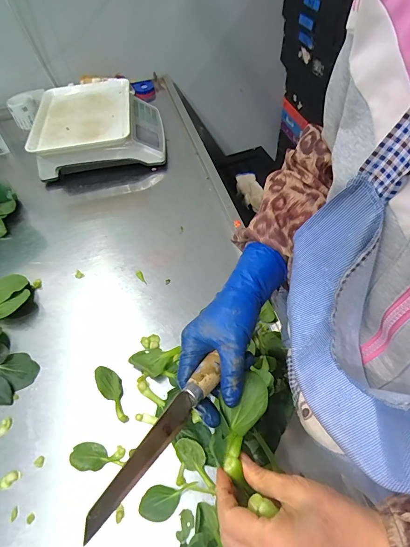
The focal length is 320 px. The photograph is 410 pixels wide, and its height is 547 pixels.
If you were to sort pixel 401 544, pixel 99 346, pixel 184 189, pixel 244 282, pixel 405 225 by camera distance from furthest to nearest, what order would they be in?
1. pixel 184 189
2. pixel 99 346
3. pixel 244 282
4. pixel 401 544
5. pixel 405 225

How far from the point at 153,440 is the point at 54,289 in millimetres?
384

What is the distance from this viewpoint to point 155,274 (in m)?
0.544

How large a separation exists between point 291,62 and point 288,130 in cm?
23.6

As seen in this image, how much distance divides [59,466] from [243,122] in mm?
1150

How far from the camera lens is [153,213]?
65.1 centimetres

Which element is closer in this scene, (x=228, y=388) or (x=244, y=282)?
(x=228, y=388)

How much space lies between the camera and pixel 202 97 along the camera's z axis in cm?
106.9

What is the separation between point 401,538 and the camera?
20.9cm

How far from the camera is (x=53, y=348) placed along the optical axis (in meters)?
0.475

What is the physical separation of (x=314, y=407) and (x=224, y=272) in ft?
0.981

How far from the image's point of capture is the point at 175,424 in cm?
25.2

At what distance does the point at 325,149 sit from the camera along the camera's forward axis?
1.111 ft

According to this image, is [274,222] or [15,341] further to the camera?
[15,341]

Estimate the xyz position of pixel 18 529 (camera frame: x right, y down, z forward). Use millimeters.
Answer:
(-202, 278, 348)

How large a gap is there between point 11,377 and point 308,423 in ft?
1.278

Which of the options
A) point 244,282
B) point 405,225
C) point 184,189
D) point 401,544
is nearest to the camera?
point 405,225

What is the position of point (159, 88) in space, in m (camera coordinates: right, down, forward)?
(-0.138, -0.562, 0.974)

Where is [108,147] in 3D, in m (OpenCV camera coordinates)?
(-0.196, -0.256, 0.651)

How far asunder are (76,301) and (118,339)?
109mm

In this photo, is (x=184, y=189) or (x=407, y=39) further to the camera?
(x=184, y=189)

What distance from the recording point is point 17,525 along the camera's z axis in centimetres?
34.9

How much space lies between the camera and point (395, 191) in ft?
0.590
